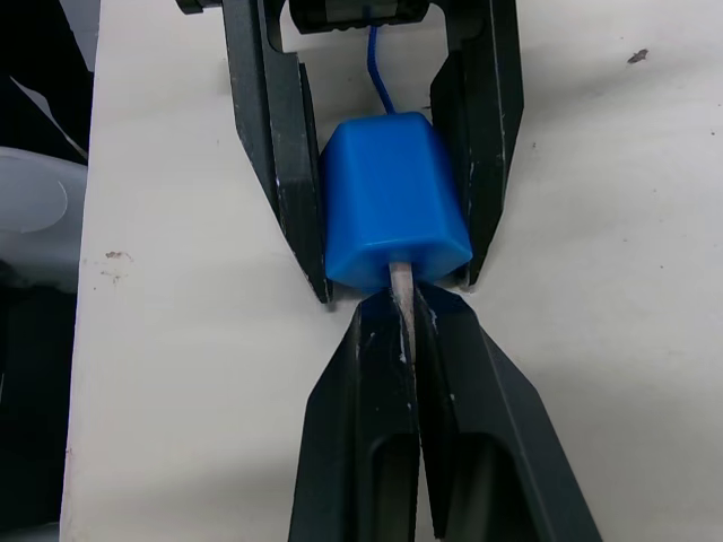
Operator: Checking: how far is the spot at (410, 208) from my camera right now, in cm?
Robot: 8.6
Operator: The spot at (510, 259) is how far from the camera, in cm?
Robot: 10.2
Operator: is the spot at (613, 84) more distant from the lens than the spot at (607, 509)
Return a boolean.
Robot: true
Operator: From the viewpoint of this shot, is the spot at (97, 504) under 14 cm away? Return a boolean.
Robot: true
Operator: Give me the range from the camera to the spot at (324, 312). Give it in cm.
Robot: 10.1
